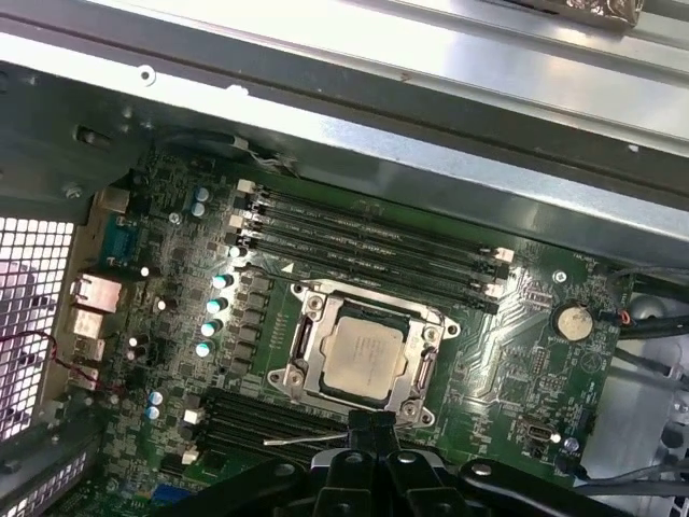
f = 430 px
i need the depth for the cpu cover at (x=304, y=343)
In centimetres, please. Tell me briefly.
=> Measured from the camera, the cpu cover at (x=304, y=343) is 25.1 centimetres away.
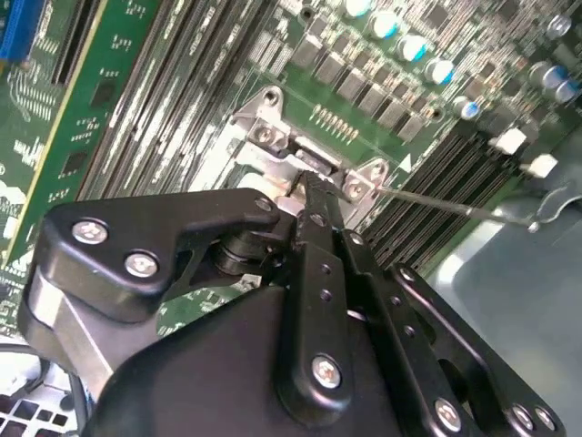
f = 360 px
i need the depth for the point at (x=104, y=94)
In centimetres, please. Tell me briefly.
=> Measured from the camera, the point at (x=104, y=94) is 12.4 centimetres away.
